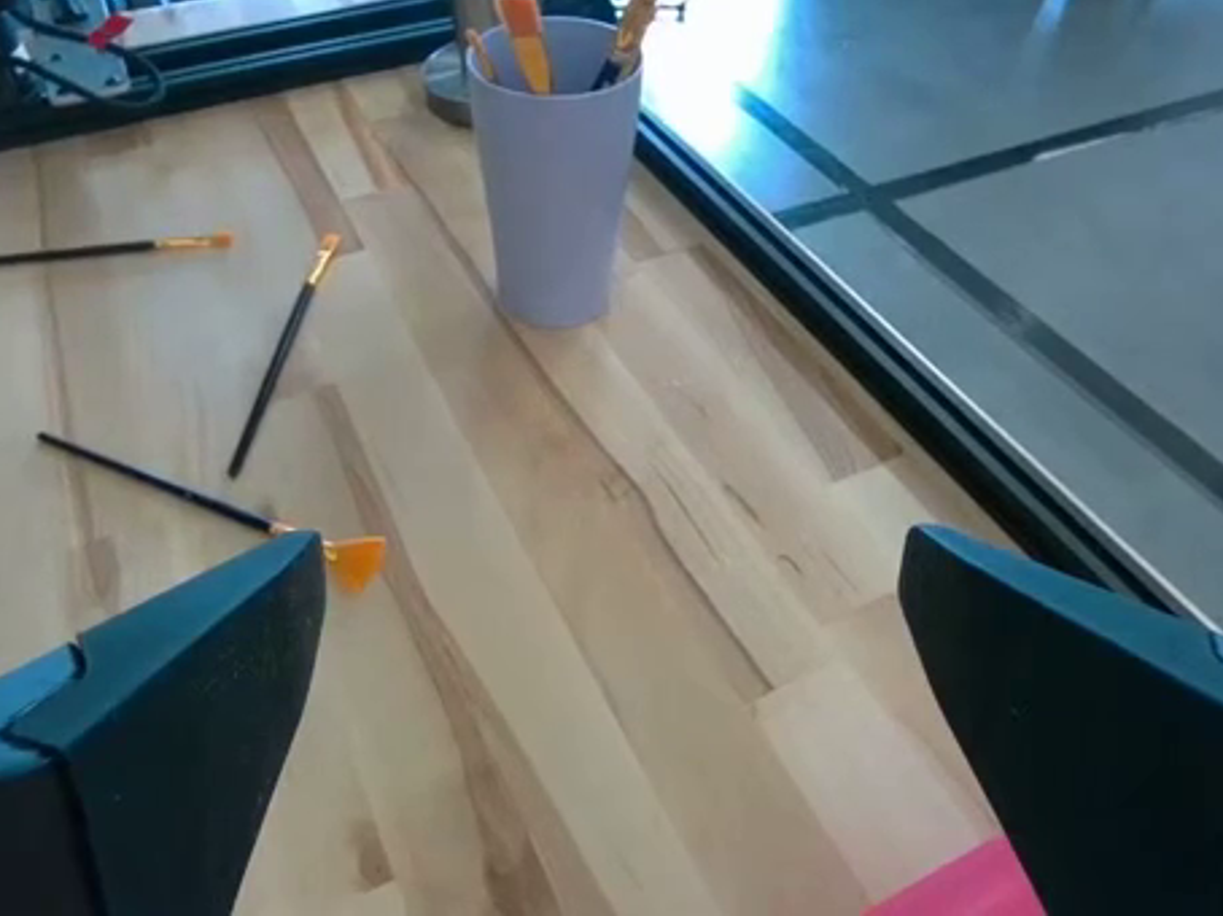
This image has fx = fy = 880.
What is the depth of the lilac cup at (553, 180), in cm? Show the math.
Real size ≈ 14.4 cm
Endpoints: (553, 14), (553, 327)
Apparent size = 327 − 14 = 313 px
Distance = focal length × real size ÷ apparent size = 880 × 14.4 ÷ 313 = 40.5 cm
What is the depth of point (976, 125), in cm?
223.5
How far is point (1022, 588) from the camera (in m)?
0.085
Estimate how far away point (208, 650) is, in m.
0.077
